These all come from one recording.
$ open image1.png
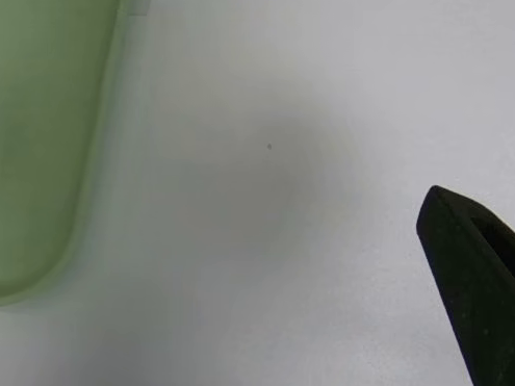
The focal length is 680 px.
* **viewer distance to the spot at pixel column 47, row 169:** 9.2 inches
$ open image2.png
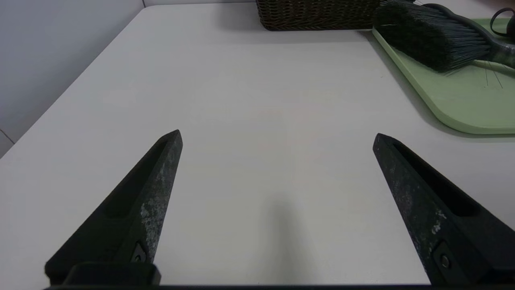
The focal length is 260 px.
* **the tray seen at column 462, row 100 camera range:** 10.7 inches
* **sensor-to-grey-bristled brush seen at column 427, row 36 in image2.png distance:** 12.7 inches
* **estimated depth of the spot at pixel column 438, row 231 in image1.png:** 4.6 inches
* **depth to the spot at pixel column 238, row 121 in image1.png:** 9.4 inches
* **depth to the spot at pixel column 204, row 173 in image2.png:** 8.7 inches
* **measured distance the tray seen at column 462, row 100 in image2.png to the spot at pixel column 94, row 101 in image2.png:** 16.2 inches
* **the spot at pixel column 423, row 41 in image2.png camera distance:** 13.0 inches
